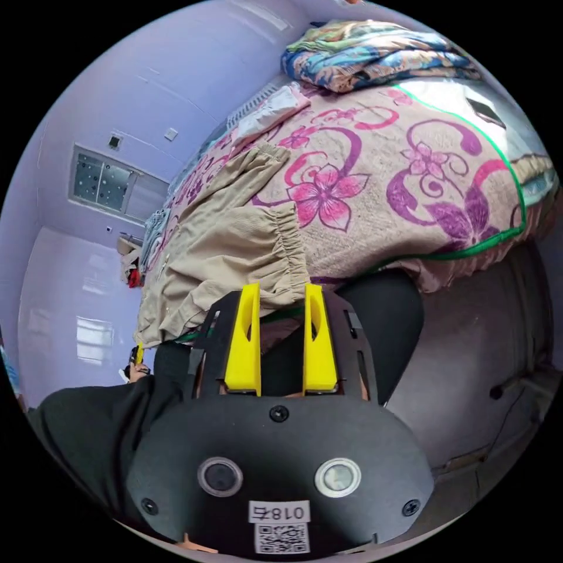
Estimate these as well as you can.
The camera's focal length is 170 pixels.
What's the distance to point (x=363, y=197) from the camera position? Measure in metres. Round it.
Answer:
0.19 metres.
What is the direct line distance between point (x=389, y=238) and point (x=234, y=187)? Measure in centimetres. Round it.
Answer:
38 centimetres.
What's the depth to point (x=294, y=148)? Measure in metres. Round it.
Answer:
0.29 metres.
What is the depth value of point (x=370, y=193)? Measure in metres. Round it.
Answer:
0.18 metres.
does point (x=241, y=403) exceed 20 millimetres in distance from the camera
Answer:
Yes.
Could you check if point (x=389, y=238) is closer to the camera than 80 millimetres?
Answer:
No.
